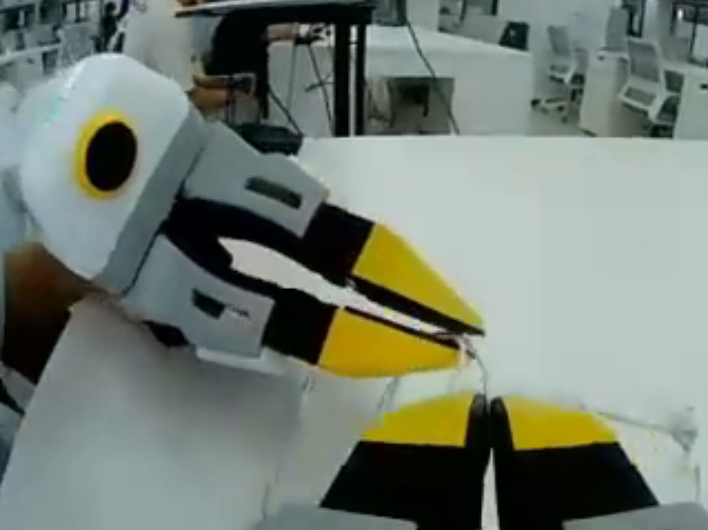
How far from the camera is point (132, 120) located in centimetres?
14.5

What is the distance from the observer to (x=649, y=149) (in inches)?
21.76

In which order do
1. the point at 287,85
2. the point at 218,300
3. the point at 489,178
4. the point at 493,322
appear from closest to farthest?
the point at 218,300
the point at 493,322
the point at 489,178
the point at 287,85

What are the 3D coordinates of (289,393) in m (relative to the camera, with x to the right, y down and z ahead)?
(-0.033, 0.061, 0.216)

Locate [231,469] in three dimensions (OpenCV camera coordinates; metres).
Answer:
(-0.055, 0.084, 0.178)

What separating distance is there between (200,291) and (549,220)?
296 mm

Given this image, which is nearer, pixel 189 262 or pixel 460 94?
pixel 189 262

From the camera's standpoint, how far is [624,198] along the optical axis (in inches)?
15.62

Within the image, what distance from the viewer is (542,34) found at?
385.0 cm

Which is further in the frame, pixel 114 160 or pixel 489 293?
pixel 489 293

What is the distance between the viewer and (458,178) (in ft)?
1.50

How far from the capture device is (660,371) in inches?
7.81

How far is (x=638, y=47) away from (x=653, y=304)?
11.140ft

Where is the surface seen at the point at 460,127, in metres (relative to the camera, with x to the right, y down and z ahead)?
(0.470, -0.622, 2.001)

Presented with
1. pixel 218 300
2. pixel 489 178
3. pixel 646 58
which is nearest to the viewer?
pixel 218 300

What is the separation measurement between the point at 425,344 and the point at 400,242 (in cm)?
3.7

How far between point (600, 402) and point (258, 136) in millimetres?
442

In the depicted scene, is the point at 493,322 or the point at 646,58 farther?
the point at 646,58

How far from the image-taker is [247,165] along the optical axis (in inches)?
6.92

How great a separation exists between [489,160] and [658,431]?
15.36 inches

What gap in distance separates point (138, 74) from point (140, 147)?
0.03 metres

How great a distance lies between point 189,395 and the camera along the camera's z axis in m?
0.21

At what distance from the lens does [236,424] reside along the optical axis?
0.20 m
